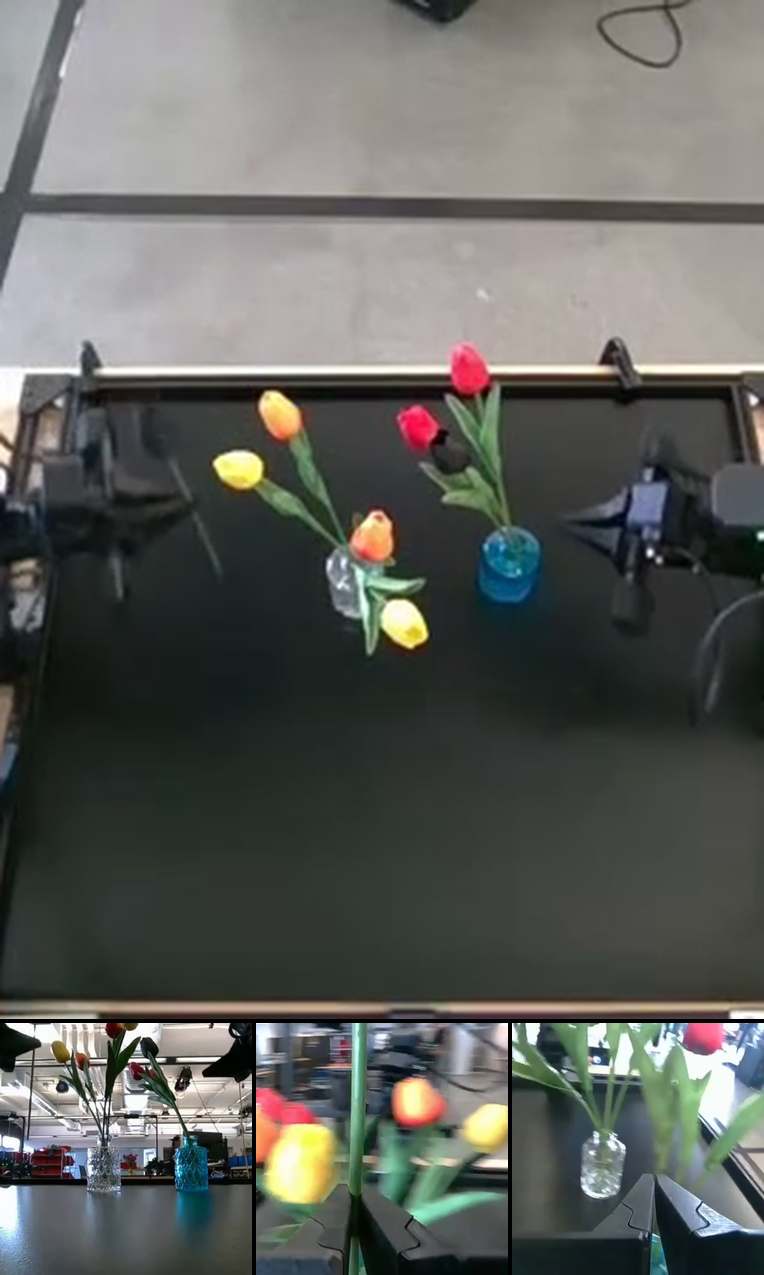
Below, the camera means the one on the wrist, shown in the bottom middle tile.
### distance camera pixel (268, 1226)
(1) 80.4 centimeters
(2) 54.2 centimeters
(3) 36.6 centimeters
(2) 54.2 centimeters

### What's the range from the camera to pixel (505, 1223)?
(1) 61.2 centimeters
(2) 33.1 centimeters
(1) 61.2 centimeters

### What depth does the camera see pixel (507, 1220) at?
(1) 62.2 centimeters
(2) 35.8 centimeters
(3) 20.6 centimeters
(1) 62.2 centimeters

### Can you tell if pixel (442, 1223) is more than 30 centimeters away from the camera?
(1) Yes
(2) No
(1) Yes

